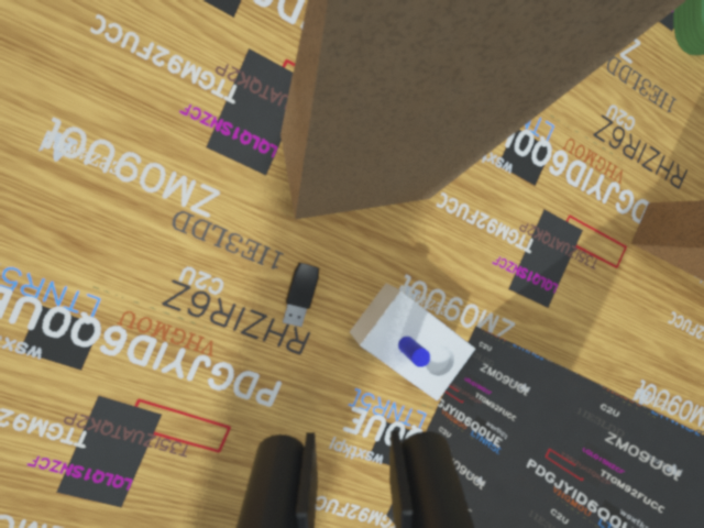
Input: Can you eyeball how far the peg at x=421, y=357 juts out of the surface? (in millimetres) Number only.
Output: 24
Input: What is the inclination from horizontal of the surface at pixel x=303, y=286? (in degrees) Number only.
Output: 0
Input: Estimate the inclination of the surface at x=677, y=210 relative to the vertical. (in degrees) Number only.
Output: 0
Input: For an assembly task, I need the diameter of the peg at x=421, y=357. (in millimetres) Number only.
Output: 11
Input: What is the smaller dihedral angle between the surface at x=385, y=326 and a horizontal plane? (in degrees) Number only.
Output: 0
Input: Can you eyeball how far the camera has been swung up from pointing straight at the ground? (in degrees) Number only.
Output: 14
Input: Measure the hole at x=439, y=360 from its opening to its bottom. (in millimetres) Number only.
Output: 6
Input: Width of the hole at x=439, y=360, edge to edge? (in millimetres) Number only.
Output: 19
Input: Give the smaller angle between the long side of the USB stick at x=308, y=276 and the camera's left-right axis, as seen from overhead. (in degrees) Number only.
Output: 73
